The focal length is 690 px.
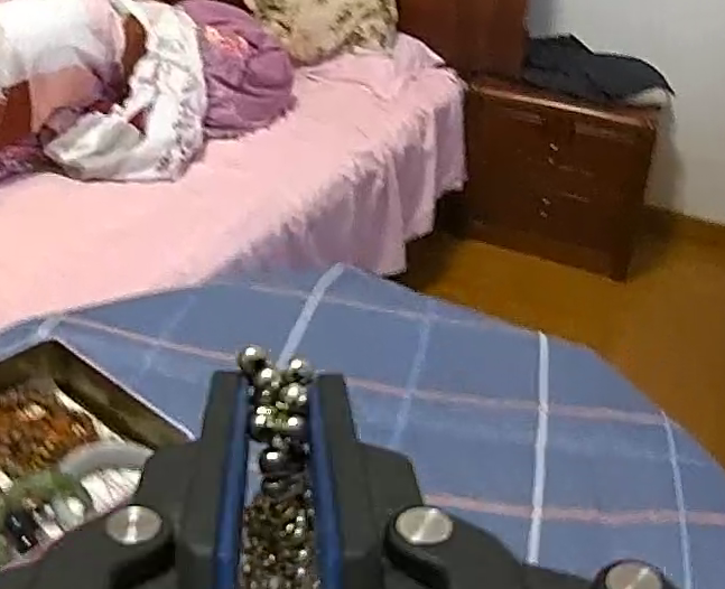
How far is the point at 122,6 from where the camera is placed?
1242mm

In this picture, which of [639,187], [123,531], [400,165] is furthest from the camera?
[639,187]

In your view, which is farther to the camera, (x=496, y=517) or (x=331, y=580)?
(x=496, y=517)

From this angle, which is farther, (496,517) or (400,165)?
(400,165)

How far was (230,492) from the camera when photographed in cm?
8.8

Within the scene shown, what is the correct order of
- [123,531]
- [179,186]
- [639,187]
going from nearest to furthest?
1. [123,531]
2. [179,186]
3. [639,187]

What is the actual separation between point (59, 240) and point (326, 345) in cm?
59.3

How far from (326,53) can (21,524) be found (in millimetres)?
1617

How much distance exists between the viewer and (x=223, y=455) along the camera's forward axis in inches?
3.73

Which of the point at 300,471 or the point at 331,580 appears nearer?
the point at 331,580

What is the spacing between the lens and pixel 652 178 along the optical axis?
2058 mm

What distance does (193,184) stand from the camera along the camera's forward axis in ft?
3.677

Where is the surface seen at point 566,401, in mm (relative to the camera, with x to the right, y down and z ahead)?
(142, 75, 459)

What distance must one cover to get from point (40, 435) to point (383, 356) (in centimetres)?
24.1

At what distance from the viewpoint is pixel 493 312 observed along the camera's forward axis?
167.2cm

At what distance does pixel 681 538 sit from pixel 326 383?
0.330 meters

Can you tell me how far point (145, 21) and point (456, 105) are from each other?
83.9cm

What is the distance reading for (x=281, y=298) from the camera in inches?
21.37

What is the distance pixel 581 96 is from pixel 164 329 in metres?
1.558

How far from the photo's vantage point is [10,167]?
108.7 centimetres

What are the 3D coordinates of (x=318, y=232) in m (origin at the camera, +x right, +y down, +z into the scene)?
(-0.075, -0.106, 1.171)

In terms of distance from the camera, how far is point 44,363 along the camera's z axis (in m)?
0.421

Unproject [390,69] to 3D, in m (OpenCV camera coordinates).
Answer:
(0.081, -0.574, 1.707)
